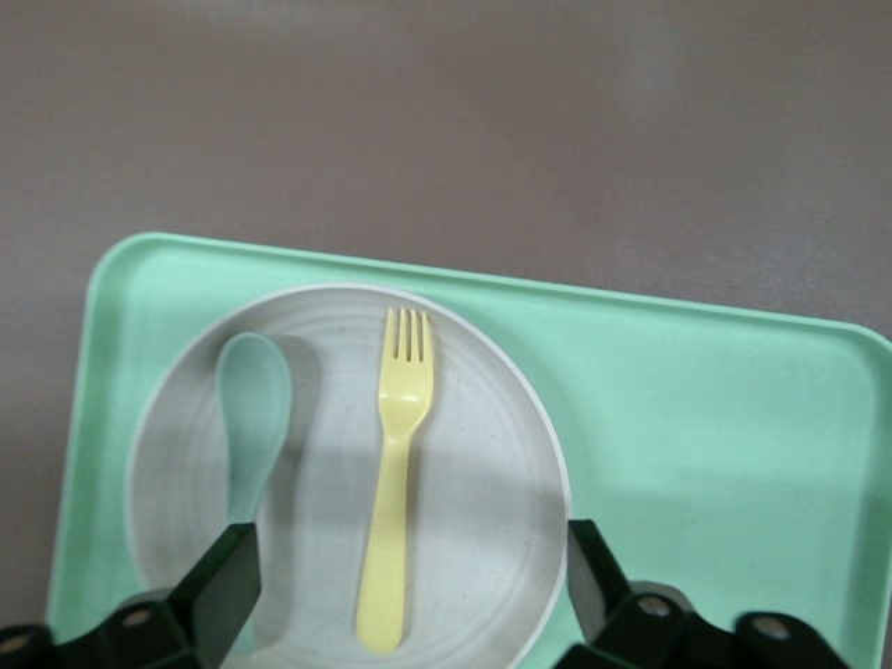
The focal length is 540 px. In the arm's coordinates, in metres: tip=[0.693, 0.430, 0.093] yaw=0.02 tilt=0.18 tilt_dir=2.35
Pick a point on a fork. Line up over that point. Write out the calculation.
Fork: at (397, 475)
Spot straight below the gripper: (448, 467)
Error right in the image ≈ -0.022 m
Error up in the image ≈ -0.003 m
Image right, in the arm's axes = (cos(yaw), sin(yaw)) = (cos(0.02), sin(0.02)) = (1.000, 0.020)
Image up, in the arm's axes = (-sin(yaw), cos(yaw)) = (-0.020, 1.000)
Move = error right × image right + error up × image up = -0.022 × (1.000, 0.020) + (-0.003) × (-0.020, 1.000) = (-0.022, -0.003) m
Target = tip + move = (0.693, 0.430) + (-0.022, -0.003) = (0.671, 0.427) m
Length of the move = √((-0.022)² + (-0.003)²) = 0.022 m
Lined up before moving (within 0.02 m)? 0.022 ≥ 0.02, so no
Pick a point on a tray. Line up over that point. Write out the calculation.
Tray: at (725, 418)
Spot straight below the gripper: (448, 467)
Error right in the image ≈ 0.124 m
Error up in the image ≈ 0.022 m
Image right, in the arm's axes = (cos(yaw), sin(yaw)) = (cos(0.02), sin(0.02)) = (1.000, 0.020)
Image up, in the arm's axes = (-sin(yaw), cos(yaw)) = (-0.020, 1.000)
Move = error right × image right + error up × image up = 0.124 × (1.000, 0.020) + 0.022 × (-0.020, 1.000) = (0.124, 0.024) m
Target = tip + move = (0.693, 0.430) + (0.124, 0.024) = (0.817, 0.454) m
Length of the move = √(0.124² + 0.024²) = 0.126 m
Lined up before moving (within 0.02 m)? 0.126 ≥ 0.02, so no
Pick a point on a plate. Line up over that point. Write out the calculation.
Plate: at (487, 446)
Spot straight below the gripper: (448, 467)
Error right in the image ≈ 0.018 m
Error up in the image ≈ 0.010 m
Image right, in the arm's axes = (cos(yaw), sin(yaw)) = (cos(0.02), sin(0.02)) = (1.000, 0.020)
Image up, in the arm's axes = (-sin(yaw), cos(yaw)) = (-0.020, 1.000)
Move = error right × image right + error up × image up = 0.018 × (1.000, 0.020) + 0.010 × (-0.020, 1.000) = (0.018, 0.010) m
Target = tip + move = (0.693, 0.430) + (0.018, 0.010) = (0.711, 0.440) m
Length of the move = √(0.018² + 0.010²) = 0.021 m
Lined up before moving (within 0.02 m)? 0.021 ≥ 0.02, so no
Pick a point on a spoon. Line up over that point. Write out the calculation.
Spoon: at (254, 404)
Spot straight below the gripper: (448, 467)
Error right in the image ≈ -0.090 m
Error up in the image ≈ 0.030 m
Image right, in the arm's axes = (cos(yaw), sin(yaw)) = (cos(0.02), sin(0.02)) = (1.000, 0.020)
Image up, in the arm's axes = (-sin(yaw), cos(yaw)) = (-0.020, 1.000)
Move = error right × image right + error up × image up = -0.090 × (1.000, 0.020) + 0.030 × (-0.020, 1.000) = (-0.091, 0.028) m
Target = tip + move = (0.693, 0.430) + (-0.091, 0.028) = (0.602, 0.458) m
Length of the move = √((-0.091)² + 0.028²) = 0.095 m
Lined up before moving (within 0.02 m)? 0.095 ≥ 0.02, so no
